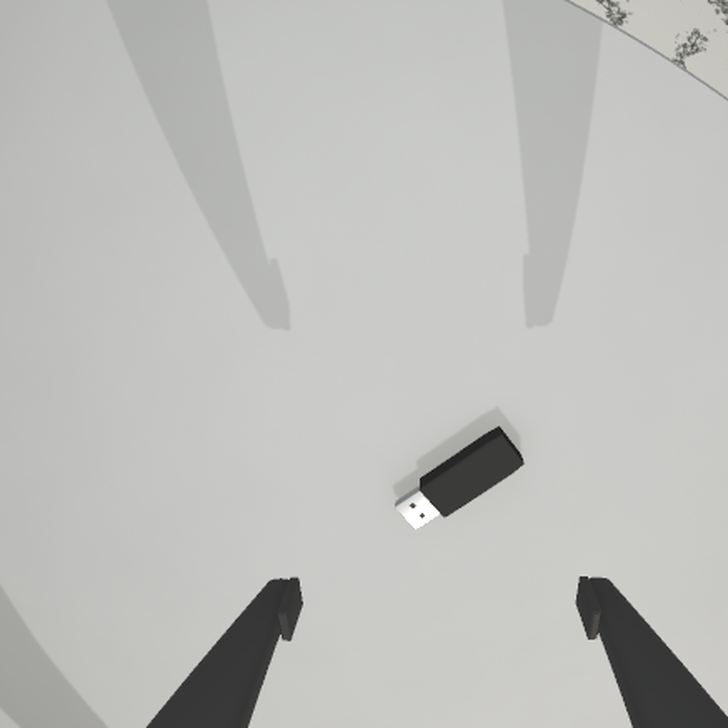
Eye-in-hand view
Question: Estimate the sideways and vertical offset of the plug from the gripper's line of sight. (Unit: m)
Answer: 0.007m right, 0.005m up

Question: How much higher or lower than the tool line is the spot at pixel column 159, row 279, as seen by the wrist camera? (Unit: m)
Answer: 0.074m up

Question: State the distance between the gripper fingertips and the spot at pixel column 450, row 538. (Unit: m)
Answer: 0.073m

